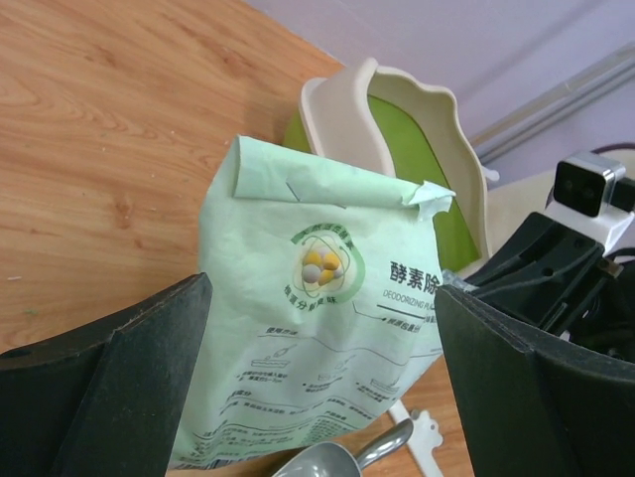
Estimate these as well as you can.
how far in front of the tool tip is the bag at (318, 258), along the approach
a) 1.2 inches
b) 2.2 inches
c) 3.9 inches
a
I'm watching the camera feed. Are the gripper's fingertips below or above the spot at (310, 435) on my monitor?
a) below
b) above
b
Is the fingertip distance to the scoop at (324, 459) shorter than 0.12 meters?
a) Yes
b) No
b
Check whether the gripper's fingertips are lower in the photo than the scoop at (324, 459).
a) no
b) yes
a
